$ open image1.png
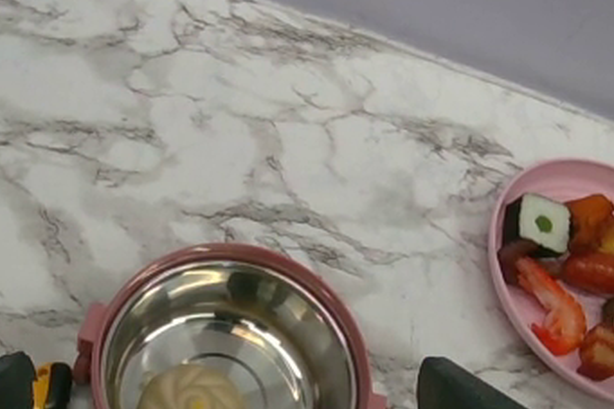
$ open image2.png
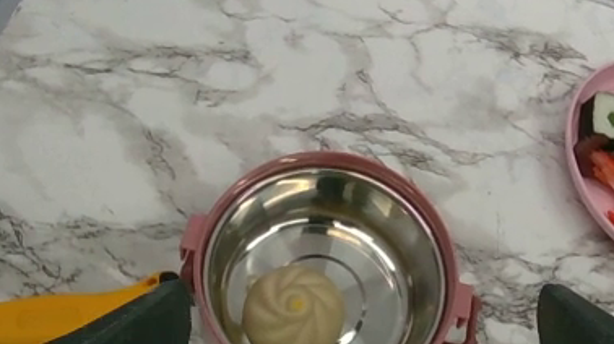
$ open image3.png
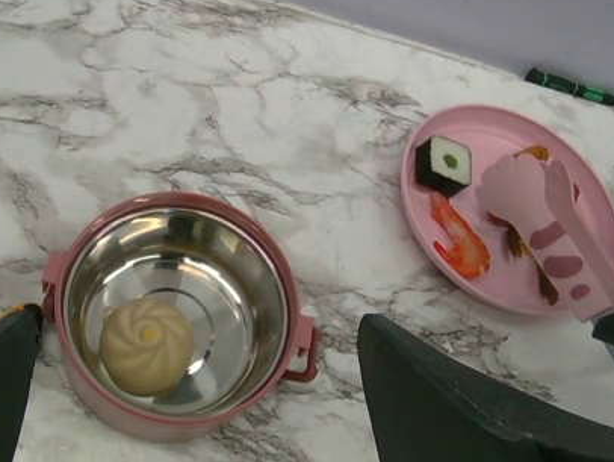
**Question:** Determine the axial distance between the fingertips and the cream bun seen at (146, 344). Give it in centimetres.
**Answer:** 10.6 cm

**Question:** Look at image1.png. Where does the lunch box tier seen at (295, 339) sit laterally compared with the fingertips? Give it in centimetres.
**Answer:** right by 3.0 cm

